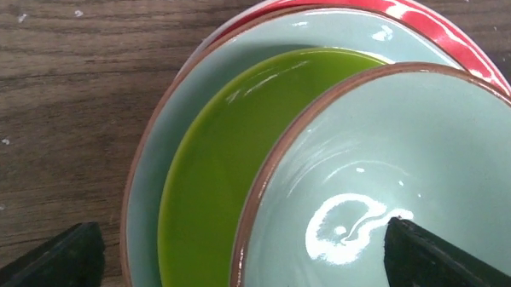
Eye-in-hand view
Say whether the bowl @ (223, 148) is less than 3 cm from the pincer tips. no
